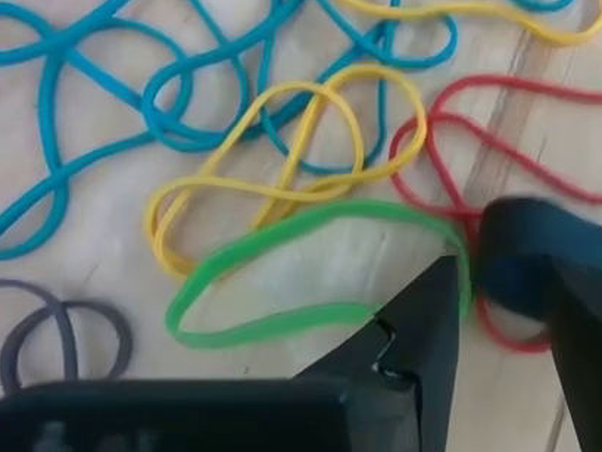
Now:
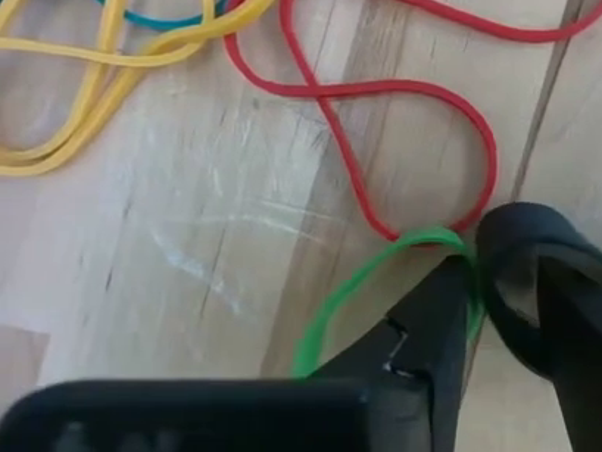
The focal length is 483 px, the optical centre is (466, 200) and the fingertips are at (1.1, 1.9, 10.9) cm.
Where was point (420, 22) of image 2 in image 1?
[518, 172]
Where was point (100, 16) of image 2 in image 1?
[283, 161]
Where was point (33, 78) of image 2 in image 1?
[215, 206]
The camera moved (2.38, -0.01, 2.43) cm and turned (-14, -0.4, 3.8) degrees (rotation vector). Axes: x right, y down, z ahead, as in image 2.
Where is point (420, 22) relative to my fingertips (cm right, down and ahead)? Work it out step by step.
Same point in image 1: (518, 172)
Lens distortion: small
Without the rotation = (518, 172) rotated by (14, 0.4, -3.8) degrees = (518, 46)
Shift in x = 518 - 420 = 98 px
Pixels from centre = 518 - 466 = 52 px
Depth = (focal length · move right - pixels from centre · move ahead) / shift = (483 · 2.38 - 52 · 2.43) / 98 = (1149.54 - 126.36) / 98 = 1023.18 / 98 = 10.4 cm
Right of the camera = (x - centre x) · depth / focal length = (420 - 466) · 10.4 / 483 = -1.0 cm
Down from the camera = (y - centre y) · depth / focal length = (22 - 200) · 10.4 / 483 = -3.8 cm
From the fingertips = (right, down, depth) - fingertips = (-1.0, -3.8, 10.4) - (1.1, 1.9, 10.9) = (-2.1, -5.7, -0.5) cm
Would the fingertips close on that exact spot? no
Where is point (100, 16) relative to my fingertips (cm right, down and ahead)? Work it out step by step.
Same point in image 1: (283, 161)
Lens distortion: small
Without the rotation = (283, 161) rotated by (14, 0.4, -3.8) degrees = (272, 51)
Shift in x = 272 - 100 = 172 px
Pixels from centre = 272 - 466 = -194 px
Depth = (focal length · move right - pixels from centre · move ahead) / shift = (483 · 2.38 - (-194) · 2.43) / 172 = (1149.54 - (-471.42)) / 172 = 1620.96 / 172 = 9.4 cm
Right of the camera = (x - centre x) · depth / focal length = (100 - 466) · 9.4 / 483 = -7.1 cm
Down from the camera = (y - centre y) · depth / focal length = (16 - 200) · 9.4 / 483 = -3.6 cm
From the fingertips = (right, down, depth) - fingertips = (-7.1, -3.6, 9.4) - (1.1, 1.9, 10.9) = (-8.2, -5.5, -1.5) cm
Would the fingertips close on that exact spot? no
